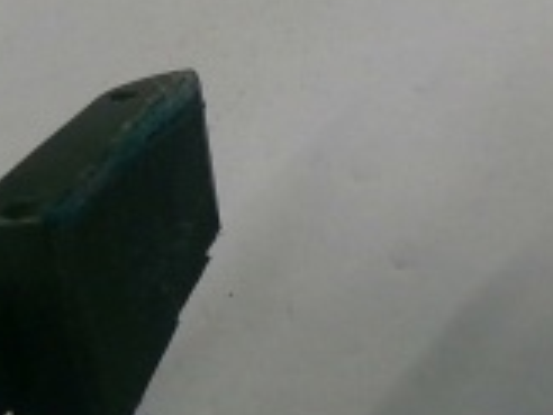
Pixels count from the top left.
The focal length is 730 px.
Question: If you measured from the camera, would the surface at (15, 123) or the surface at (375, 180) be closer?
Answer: surface at (375, 180)

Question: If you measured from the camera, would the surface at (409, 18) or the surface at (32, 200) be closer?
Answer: surface at (32, 200)

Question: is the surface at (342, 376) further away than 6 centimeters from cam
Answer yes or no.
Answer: yes

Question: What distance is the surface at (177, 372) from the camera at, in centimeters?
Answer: 14.6

